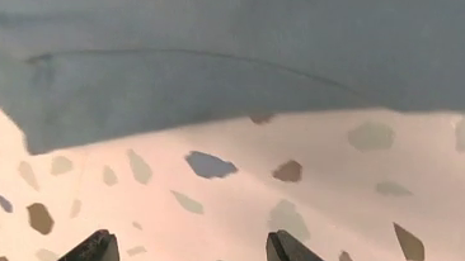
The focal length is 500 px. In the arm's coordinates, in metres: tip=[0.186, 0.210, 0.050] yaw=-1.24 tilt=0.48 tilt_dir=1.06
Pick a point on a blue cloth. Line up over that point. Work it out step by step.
Blue cloth: pixel (122, 0)
Going straight down, the gripper lands at: (233, 168)
Error right in the picture ~ -0.040 m
Error up in the picture ~ 0.058 m
Picture right, in the arm's axes = (cos(yaw), sin(yaw)) = (cos(-1.24), sin(-1.24)) = (0.325, -0.946)
Picture up, in the arm's axes = (-sin(yaw), cos(yaw)) = (0.946, 0.325)
Move = error right * picture right + error up * picture up = -0.040 * (0.325, -0.946) + 0.058 * (0.946, 0.325) = (0.042, 0.057) m
New position = tip + move = (0.186, 0.210) + (0.042, 0.057) = (0.228, 0.267) m
Distance to move = sqrt(0.042**2 + 0.057**2) = 0.071 m
Lined up before the move (within 0.02 m)? 0.071 >= 0.02, so no
